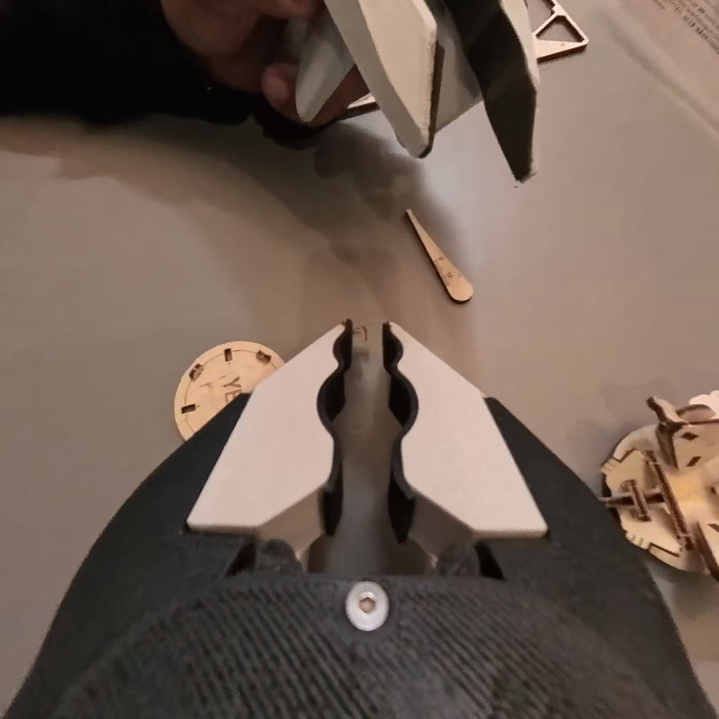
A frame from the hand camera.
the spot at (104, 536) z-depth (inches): 2.5
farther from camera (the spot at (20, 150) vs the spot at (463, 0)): spot at (20, 150)
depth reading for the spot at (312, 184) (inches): 8.0
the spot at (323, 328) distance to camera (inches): 6.8
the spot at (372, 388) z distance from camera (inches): 6.4
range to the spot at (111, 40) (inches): 7.3
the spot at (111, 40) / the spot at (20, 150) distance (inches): 3.8
